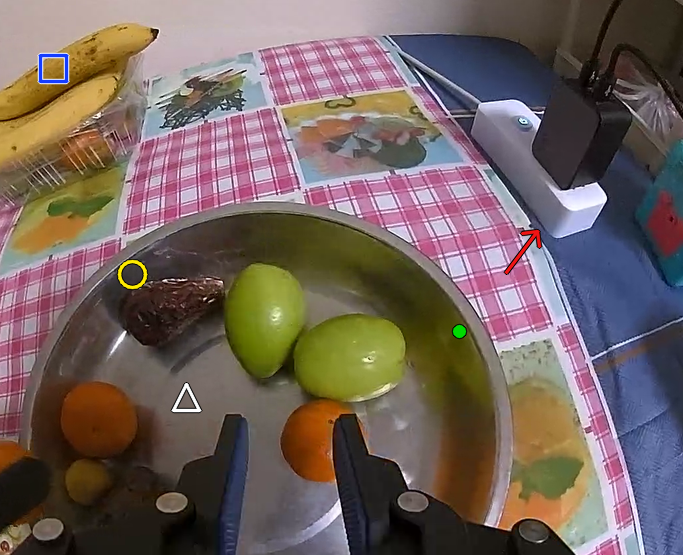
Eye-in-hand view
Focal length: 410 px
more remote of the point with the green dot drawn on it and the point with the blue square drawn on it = The point with the blue square drawn on it
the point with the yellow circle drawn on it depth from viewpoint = 8.1 inches
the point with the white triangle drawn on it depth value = 7.7 inches
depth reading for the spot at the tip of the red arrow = 10.0 inches
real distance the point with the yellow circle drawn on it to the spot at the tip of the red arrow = 10.2 inches
